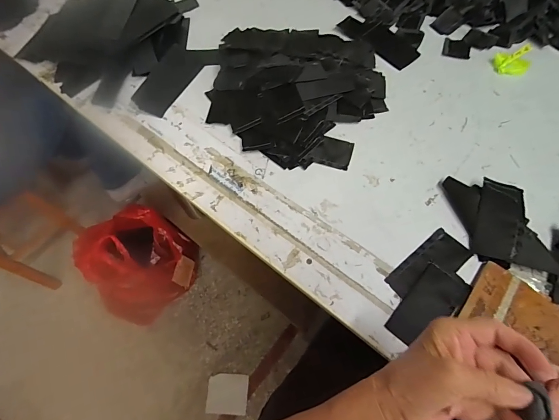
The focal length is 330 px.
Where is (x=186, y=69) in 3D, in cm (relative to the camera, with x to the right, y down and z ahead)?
(-17.7, -26.7, 61.4)

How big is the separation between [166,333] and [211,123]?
85.9 centimetres

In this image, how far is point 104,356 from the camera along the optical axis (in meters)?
1.129

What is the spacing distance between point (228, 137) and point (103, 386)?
1036mm

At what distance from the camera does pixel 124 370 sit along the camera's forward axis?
1109 mm

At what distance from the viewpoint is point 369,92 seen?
1.874 ft

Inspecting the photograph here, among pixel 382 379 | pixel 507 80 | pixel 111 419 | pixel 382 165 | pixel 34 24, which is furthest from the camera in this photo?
pixel 111 419

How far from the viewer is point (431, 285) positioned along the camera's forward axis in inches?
16.84

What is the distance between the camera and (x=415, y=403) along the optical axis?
0.246 meters

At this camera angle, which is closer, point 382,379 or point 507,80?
point 382,379

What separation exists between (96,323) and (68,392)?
23.0 cm

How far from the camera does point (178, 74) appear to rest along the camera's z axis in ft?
1.992

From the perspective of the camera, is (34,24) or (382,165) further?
(34,24)

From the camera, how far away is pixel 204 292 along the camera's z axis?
1.180 metres

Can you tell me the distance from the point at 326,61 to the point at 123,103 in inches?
14.87

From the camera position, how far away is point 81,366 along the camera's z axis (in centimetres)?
112.7

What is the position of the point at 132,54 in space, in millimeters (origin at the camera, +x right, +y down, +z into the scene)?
(-274, -290, 604)

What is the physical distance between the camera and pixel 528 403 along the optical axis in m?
0.231

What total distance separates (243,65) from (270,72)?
0.051 m

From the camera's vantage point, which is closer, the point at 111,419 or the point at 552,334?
the point at 552,334

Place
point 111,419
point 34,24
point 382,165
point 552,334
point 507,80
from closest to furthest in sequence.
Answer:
point 552,334 → point 382,165 → point 507,80 → point 34,24 → point 111,419

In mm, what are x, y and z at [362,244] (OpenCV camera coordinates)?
(118, 49, 465)

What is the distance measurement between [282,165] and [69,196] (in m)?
1.139
